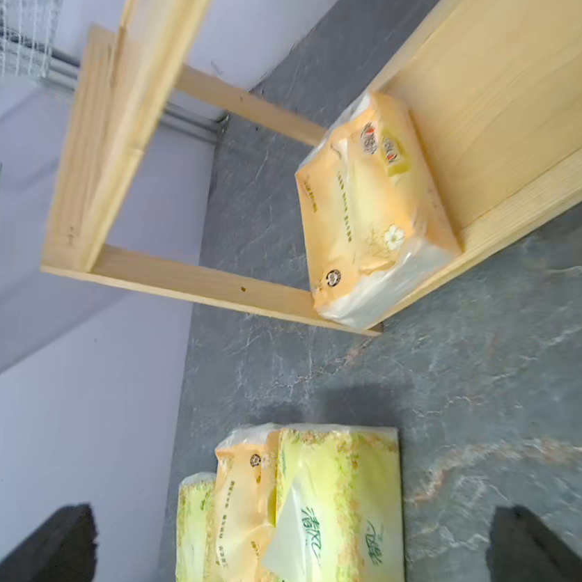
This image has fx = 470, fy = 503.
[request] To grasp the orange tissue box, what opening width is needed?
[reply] 0.09 metres
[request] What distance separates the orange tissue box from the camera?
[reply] 0.28 metres
